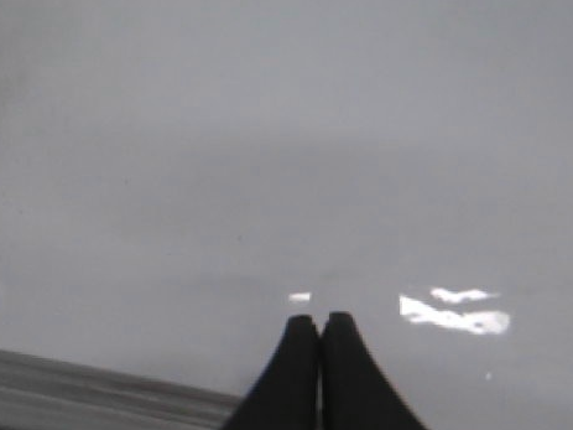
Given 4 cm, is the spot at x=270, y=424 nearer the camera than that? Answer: no
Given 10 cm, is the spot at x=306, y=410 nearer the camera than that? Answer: yes
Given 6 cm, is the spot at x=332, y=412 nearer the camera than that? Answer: no
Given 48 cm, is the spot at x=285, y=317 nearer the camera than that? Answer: yes
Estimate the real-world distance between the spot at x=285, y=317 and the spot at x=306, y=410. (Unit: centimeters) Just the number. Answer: 12.6
